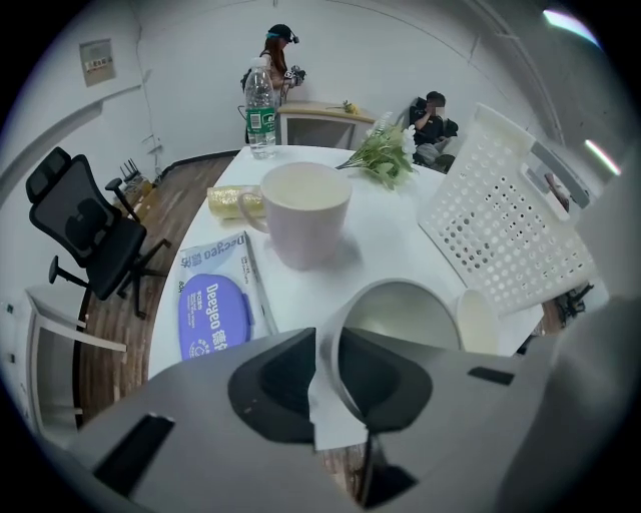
sensor-to-spot at (355, 161) distance: 30 centimeters
depth reading for the spot at (271, 168): 30 centimeters
camera depth of the spot at (369, 278): 19 centimeters
